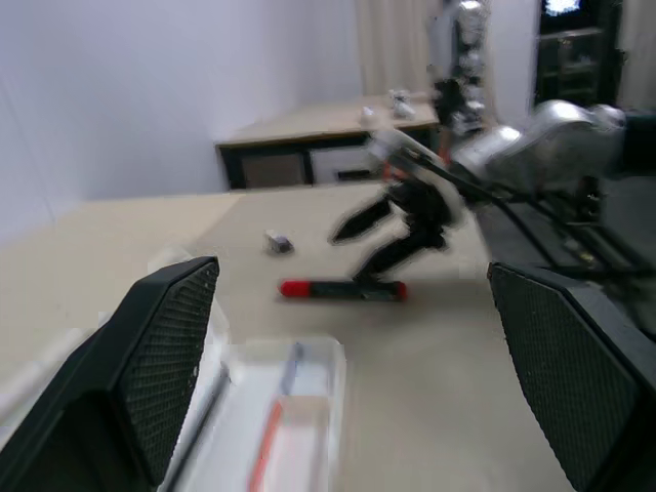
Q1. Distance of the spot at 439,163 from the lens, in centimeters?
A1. Approx. 33.7 centimeters

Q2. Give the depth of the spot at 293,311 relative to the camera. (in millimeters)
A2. Approx. 385 millimeters

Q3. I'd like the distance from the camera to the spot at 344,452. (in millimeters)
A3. Approx. 235 millimeters

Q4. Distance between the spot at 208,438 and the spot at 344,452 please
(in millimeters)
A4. Approx. 83 millimeters

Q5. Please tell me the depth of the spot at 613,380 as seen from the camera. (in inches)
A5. Approx. 2.4 inches

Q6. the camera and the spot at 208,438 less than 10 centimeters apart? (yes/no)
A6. No

